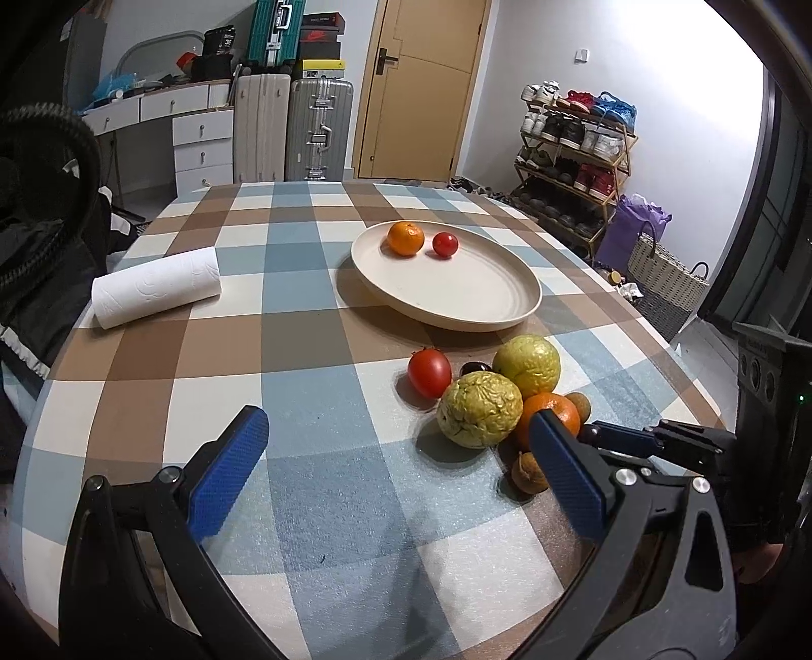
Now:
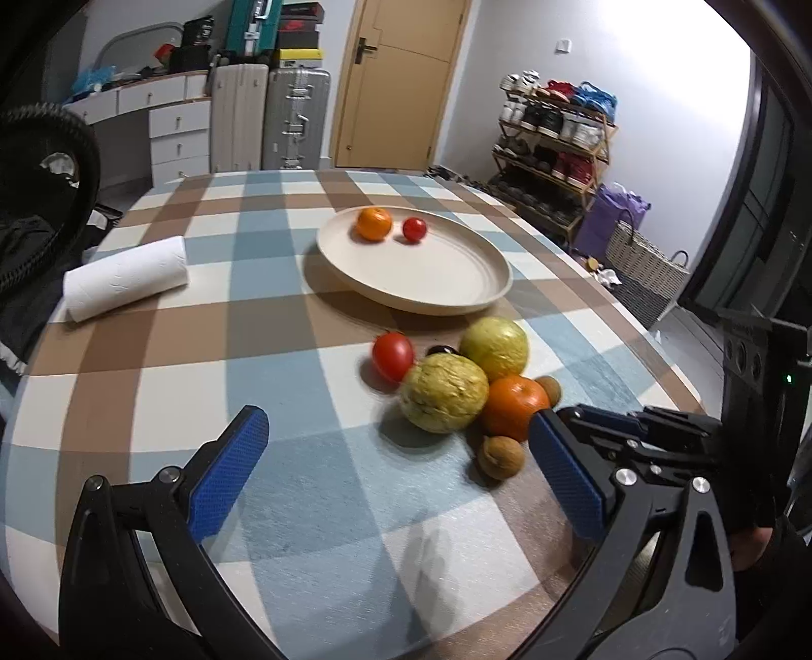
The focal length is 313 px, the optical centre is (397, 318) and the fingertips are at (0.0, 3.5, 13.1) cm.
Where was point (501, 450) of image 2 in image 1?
[533, 465]
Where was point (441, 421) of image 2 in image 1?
[479, 437]
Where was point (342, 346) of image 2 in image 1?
[379, 362]
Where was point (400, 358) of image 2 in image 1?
[437, 375]
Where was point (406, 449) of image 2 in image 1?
[442, 464]
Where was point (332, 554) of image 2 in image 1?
[367, 566]
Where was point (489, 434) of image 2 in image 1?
[523, 449]
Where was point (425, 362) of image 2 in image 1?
[464, 380]
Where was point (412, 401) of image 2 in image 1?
[451, 418]
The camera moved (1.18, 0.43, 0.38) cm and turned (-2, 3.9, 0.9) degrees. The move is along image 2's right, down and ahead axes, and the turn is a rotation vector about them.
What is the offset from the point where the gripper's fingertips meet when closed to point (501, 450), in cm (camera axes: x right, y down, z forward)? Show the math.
Match in image 1: (533, 465)
Lens distortion: too large to triangulate
Estimated depth ≈ 16.5 cm
Right of the camera ≈ 6.1 cm
Down from the camera ≈ 7.8 cm
From the fingertips = (right, down, depth) - fingertips = (6.1, 7.8, 16.5) - (0.0, 3.5, 13.1) = (6.1, 4.3, 3.4) cm
If I closed now, would that point be between the fingertips? no
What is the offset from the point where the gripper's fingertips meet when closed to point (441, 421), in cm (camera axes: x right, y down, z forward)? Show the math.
Match in image 1: (479, 437)
Lens distortion: too large to triangulate
Estimated depth ≈ 16.9 cm
Right of the camera ≈ 2.5 cm
Down from the camera ≈ 5.8 cm
From the fingertips = (right, down, depth) - fingertips = (2.5, 5.8, 16.9) - (0.0, 3.5, 13.1) = (2.5, 2.3, 3.8) cm
If I closed now, would that point be between the fingertips? no
